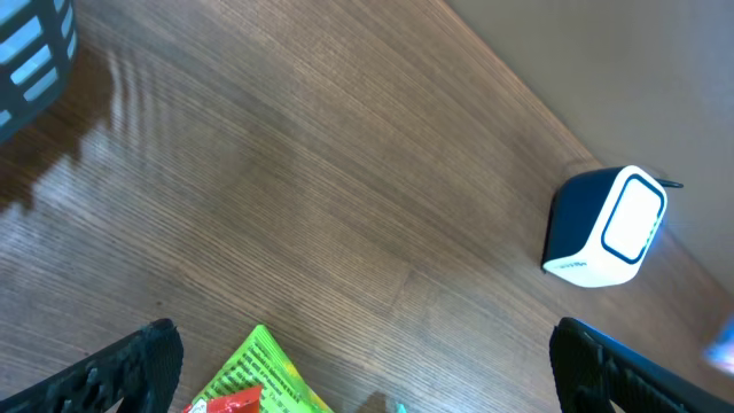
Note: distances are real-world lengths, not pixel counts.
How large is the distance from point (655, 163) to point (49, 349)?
0.63m

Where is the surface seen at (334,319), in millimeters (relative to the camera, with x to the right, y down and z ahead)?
(-27, 88, 295)

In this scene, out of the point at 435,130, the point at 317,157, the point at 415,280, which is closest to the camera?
the point at 317,157

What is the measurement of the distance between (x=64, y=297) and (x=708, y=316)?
2.628 ft

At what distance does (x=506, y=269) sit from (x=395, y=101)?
20.7 centimetres

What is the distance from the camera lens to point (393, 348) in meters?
0.32

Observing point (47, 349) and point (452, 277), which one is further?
point (452, 277)

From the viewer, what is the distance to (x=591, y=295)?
449 mm

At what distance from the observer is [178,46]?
0.27m

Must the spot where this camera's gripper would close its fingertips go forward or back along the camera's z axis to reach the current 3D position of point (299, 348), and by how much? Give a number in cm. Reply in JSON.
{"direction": "forward", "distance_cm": 18.4}

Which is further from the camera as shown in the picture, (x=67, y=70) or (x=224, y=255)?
(x=224, y=255)

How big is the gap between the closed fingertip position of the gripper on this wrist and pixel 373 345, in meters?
0.23

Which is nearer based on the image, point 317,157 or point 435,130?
point 317,157

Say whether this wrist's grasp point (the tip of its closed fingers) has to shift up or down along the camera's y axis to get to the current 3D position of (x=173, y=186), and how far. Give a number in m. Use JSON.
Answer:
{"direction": "up", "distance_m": 0.049}

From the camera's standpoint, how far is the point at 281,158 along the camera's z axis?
0.30m

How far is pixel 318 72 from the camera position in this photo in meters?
0.32

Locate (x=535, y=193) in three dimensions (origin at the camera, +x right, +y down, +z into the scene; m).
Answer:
(0.193, -0.017, 0.431)

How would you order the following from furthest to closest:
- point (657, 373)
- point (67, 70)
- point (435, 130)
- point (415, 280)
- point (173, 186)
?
point (435, 130), point (415, 280), point (173, 186), point (67, 70), point (657, 373)

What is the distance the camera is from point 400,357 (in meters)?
0.32

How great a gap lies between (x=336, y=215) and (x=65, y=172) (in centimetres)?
18.3

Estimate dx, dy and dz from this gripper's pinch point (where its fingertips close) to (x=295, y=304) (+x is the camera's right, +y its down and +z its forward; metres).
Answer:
(-0.055, 0.040, 0.187)

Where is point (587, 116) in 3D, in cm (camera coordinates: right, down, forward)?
(27.3, -11.4, 46.0)

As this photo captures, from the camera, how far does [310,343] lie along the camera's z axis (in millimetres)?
283

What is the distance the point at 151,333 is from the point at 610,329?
0.52 m

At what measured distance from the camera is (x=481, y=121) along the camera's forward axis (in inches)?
16.09

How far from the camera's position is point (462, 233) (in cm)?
37.0

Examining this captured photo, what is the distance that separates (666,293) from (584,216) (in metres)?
0.28
